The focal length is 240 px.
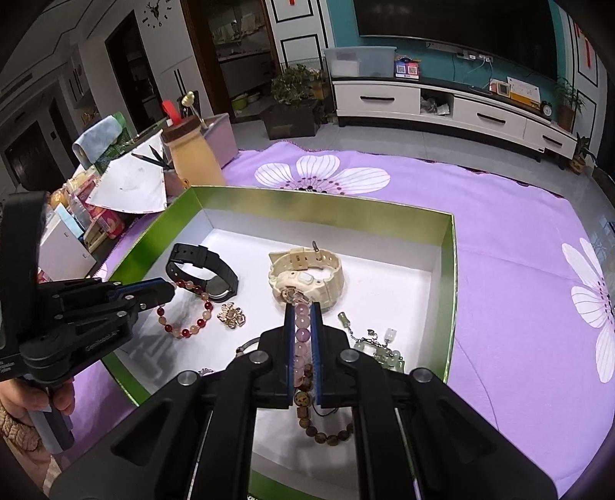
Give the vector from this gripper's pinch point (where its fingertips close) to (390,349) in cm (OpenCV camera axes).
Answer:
(6.6, 4.0, 3.3)

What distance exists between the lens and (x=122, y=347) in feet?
0.619

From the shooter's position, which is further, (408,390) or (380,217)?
(380,217)

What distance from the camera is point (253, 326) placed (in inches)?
7.98

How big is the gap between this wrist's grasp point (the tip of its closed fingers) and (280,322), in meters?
0.079

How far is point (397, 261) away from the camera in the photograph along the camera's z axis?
212 millimetres

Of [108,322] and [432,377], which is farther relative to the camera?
[108,322]

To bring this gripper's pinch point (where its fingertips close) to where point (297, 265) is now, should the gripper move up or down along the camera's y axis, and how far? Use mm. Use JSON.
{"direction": "up", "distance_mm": 22}

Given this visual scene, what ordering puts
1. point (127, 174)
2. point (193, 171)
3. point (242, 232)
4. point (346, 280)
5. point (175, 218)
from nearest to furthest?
point (346, 280) < point (175, 218) < point (242, 232) < point (193, 171) < point (127, 174)

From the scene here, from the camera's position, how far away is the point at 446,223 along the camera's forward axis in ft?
0.519

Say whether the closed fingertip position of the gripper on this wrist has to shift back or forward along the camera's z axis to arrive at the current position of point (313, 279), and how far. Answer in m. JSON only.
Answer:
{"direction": "forward", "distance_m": 0.051}

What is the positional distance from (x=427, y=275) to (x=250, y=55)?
3696 millimetres

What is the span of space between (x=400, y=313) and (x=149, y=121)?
14.048ft

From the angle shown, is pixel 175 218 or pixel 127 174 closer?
pixel 175 218

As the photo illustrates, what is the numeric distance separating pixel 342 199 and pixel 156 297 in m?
0.176

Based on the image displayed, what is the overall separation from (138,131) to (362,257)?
13.321 feet

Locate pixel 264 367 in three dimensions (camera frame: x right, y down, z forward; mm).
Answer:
(-14, 40, 73)

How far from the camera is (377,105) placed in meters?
1.366

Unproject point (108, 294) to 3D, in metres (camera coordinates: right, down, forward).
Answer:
(-0.162, 0.036, 0.143)

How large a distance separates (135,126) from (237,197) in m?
3.949

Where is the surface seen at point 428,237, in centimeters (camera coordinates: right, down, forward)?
(10.2, -1.0, 17.6)

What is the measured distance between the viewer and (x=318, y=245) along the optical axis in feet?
0.787

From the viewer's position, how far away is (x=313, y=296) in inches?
6.99

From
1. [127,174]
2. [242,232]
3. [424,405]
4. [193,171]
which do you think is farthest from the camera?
[127,174]

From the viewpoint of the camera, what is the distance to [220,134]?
404mm

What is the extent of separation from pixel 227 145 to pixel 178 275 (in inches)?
12.97

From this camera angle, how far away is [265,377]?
0.071 metres
